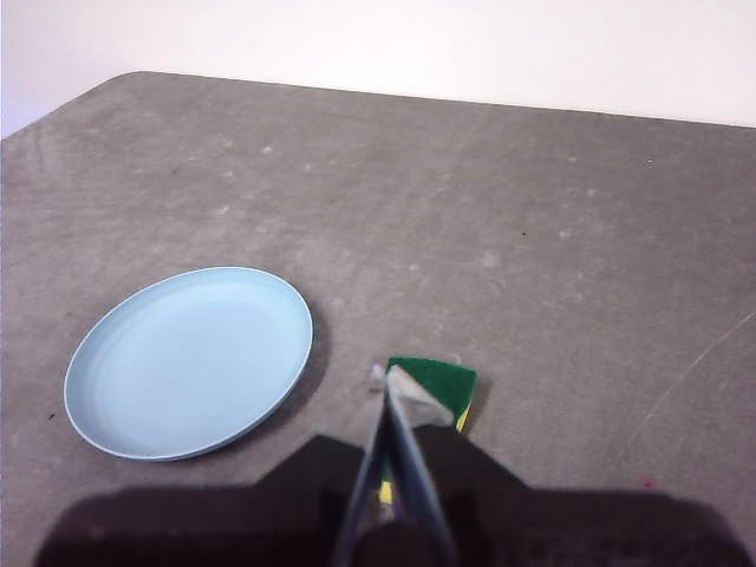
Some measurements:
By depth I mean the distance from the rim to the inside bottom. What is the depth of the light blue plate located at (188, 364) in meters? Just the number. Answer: 0.022
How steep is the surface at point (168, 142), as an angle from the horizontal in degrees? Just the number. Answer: 0
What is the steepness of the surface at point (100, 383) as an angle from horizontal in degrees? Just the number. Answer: 28
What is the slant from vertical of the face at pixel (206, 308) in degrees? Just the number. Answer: 84
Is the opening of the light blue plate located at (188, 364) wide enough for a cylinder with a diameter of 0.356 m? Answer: No
